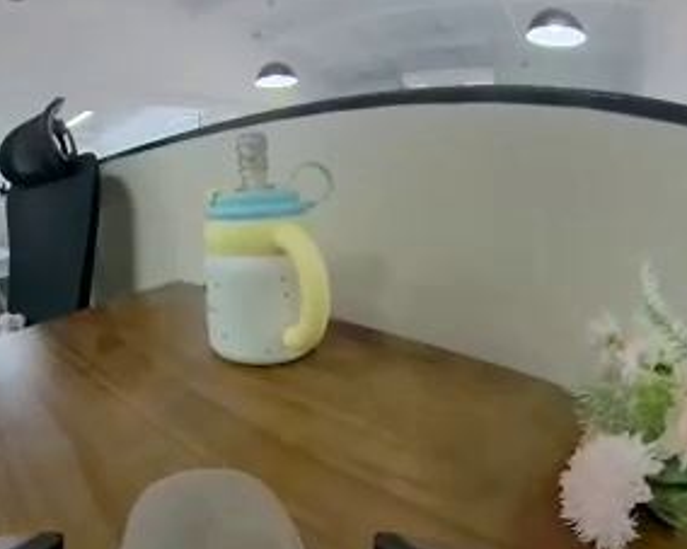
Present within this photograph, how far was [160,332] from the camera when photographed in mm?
413

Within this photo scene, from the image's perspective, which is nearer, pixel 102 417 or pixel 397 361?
pixel 102 417

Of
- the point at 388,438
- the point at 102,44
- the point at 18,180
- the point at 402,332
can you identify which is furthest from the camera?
the point at 102,44

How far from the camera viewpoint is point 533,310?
1.221ft

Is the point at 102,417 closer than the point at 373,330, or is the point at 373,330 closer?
the point at 102,417

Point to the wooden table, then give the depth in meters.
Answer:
(417,422), 0.276 meters

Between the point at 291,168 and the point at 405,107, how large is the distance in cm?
16.5

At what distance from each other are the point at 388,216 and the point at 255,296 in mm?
196

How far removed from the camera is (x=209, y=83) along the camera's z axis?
4589 millimetres

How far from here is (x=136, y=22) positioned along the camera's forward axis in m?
3.733

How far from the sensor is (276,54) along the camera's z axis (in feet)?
16.961

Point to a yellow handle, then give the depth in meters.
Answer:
[313, 293], 0.286 meters

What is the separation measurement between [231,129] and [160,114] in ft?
15.983

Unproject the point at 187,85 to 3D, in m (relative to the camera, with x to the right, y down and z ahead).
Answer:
(-1.862, -2.562, 4.387)

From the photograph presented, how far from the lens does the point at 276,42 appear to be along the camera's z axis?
199.92 inches

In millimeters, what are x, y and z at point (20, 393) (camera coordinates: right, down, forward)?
(-311, 106, 251)

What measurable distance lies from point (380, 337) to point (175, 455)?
27.9 centimetres

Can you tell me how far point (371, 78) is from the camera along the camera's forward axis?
552.4cm

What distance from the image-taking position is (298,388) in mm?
310
